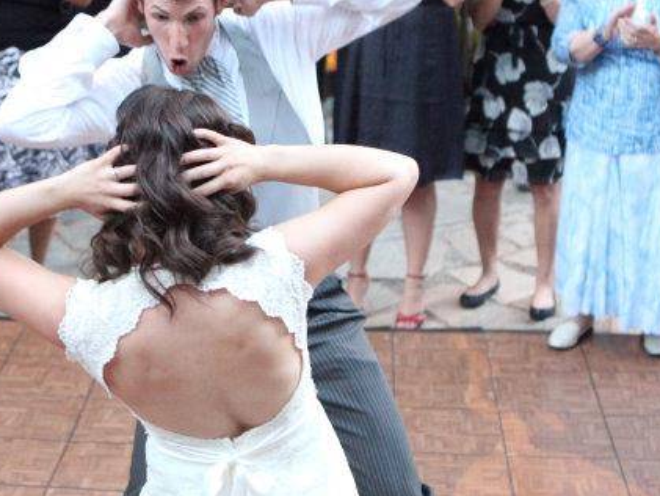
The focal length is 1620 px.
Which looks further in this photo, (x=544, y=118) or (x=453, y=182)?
(x=453, y=182)

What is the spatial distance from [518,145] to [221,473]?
3642 millimetres

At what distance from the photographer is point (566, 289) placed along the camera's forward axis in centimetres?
605

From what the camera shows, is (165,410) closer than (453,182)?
Yes

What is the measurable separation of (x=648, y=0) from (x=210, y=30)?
2.43 meters

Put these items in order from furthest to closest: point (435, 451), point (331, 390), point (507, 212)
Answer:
1. point (507, 212)
2. point (435, 451)
3. point (331, 390)

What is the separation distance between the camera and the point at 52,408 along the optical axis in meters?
5.57

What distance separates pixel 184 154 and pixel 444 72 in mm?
3440

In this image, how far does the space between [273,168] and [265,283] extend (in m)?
0.26

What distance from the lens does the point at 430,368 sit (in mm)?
5980

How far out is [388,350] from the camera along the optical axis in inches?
242

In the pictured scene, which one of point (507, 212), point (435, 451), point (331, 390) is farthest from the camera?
point (507, 212)

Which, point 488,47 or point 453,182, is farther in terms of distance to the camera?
point 453,182

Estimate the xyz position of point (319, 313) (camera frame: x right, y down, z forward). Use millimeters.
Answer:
(-25, 146, 3673)

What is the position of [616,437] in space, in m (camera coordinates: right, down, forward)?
(0.94, 0.62, 5.41)

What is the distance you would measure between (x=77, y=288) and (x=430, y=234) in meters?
3.59

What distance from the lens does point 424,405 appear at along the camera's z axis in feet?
18.5

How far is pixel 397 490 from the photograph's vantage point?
3635 mm

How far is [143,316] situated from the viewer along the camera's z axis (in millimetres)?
2844

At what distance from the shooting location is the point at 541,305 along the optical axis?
6467mm

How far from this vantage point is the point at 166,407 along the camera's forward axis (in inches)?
115

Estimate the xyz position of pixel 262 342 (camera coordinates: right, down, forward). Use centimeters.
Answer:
(-12, 17, 286)

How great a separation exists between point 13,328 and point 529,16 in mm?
2336
